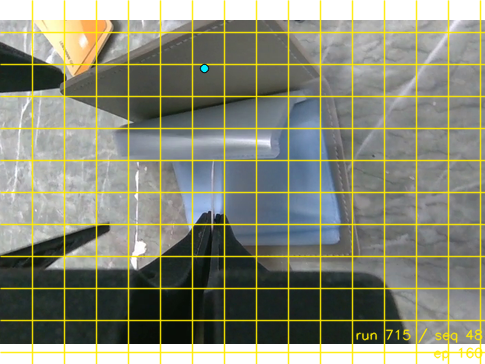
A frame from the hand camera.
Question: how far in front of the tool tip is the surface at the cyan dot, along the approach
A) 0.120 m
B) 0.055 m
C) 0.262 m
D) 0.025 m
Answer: D

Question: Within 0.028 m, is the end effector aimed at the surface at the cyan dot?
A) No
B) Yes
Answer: A

